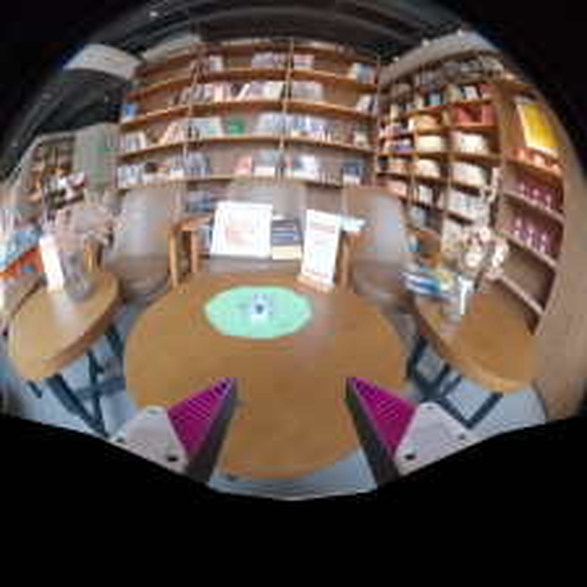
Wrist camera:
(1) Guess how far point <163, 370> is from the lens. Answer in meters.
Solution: 0.340 meters.
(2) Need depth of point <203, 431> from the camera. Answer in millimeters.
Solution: Close to 86 millimeters.
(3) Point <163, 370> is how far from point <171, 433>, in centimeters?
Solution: Roughly 32.7 centimeters in a straight line.
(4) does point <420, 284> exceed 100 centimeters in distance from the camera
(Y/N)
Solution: N
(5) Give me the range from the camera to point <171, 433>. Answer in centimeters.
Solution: It's about 7.5 centimeters away.
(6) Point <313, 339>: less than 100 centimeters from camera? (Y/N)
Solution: Y
